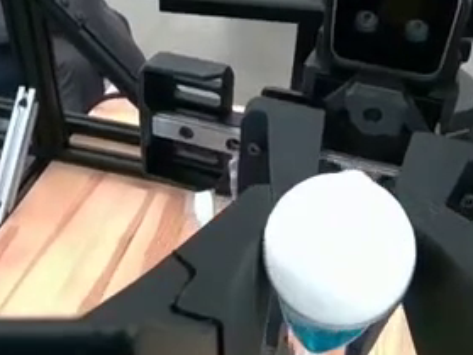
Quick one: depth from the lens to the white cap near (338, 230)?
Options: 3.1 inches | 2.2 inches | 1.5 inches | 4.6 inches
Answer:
3.1 inches
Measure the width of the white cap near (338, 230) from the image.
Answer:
0.9 inches
